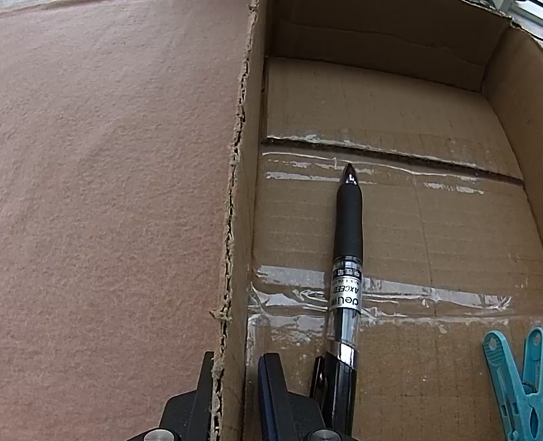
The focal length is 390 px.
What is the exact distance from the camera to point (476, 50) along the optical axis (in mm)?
213

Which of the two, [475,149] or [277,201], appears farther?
[475,149]

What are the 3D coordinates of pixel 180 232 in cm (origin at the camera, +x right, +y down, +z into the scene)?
(-3.8, 0.5, 15.8)

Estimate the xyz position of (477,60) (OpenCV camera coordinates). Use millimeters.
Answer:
(139, -110, 219)

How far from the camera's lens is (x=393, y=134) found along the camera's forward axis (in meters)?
0.199

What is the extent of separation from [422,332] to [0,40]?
0.357 metres

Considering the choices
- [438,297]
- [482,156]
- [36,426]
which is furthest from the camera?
[482,156]

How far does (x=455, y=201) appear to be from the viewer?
0.593ft

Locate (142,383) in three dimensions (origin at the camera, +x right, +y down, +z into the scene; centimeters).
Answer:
(-4.5, 5.7, 12.3)

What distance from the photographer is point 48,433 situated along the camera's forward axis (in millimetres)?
107

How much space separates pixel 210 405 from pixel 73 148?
151 millimetres

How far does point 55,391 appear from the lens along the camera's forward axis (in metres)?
0.116

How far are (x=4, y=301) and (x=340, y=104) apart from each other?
0.633 ft

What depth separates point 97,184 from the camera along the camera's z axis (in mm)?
167

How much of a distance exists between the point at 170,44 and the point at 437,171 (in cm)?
18.4

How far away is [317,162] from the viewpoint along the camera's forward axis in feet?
0.598

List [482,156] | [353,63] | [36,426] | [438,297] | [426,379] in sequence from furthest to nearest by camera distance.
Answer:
[353,63]
[482,156]
[438,297]
[426,379]
[36,426]

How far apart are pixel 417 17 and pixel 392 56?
0.032m

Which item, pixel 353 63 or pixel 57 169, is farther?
pixel 353 63

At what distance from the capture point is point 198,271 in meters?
0.149

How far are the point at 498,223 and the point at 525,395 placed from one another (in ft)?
0.305

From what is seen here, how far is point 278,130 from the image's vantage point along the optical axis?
0.619 feet

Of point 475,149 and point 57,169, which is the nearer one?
point 57,169
